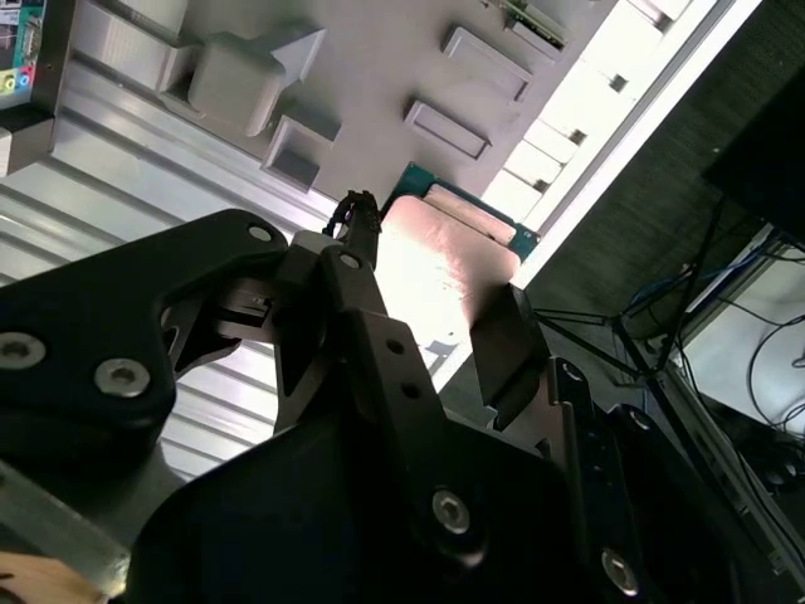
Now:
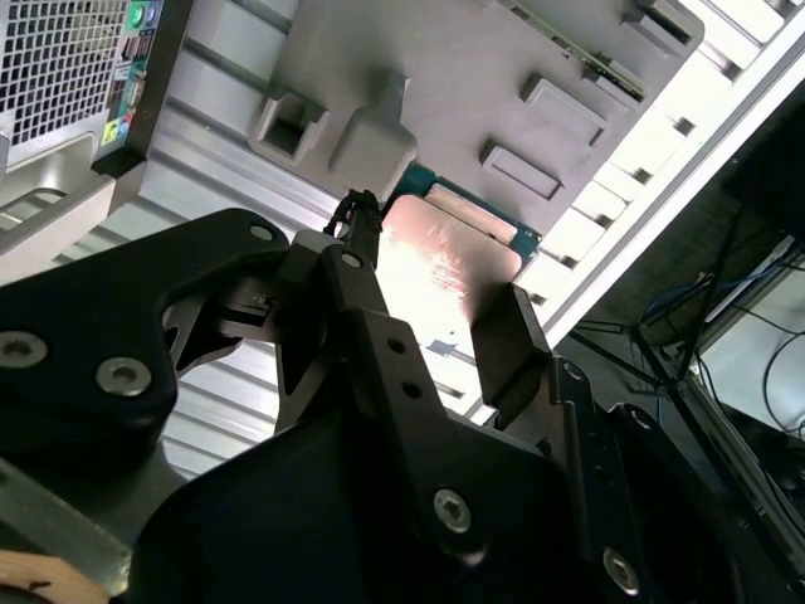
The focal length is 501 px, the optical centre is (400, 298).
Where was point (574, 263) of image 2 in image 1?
hidden
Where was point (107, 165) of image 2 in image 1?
[3, 118]
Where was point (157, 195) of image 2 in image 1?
[73, 157]
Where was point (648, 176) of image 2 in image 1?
[583, 137]
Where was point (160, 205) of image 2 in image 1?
[77, 168]
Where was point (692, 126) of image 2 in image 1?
[624, 82]
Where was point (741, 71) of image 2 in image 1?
[671, 22]
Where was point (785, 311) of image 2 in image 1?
[768, 302]
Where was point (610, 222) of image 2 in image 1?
[546, 186]
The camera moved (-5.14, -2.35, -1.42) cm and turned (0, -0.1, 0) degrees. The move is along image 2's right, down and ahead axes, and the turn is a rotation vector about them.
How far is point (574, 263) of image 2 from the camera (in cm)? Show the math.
Same point in image 1: hidden, so can't triangulate
Estimated depth ≈ 38.8 cm
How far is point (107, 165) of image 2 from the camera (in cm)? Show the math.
Same point in image 1: (3, 118)
Lens distortion: small
Corrected for the turn = (3, 118) rotated by (0, 0.1, 0) degrees = (4, 118)
Parallax in x = 4 - 107 = -103 px
Pixels from centre = 4 - 400 = -396 px
Depth = (focal length × move right - pixels from centre × move ahead) / parallax = (501 × (-5.14) - (-396) × (-1.42)) / (-103) = (-2575.14 - 562.32) / (-103) = -3137.46 / (-103) = 30.5 cm
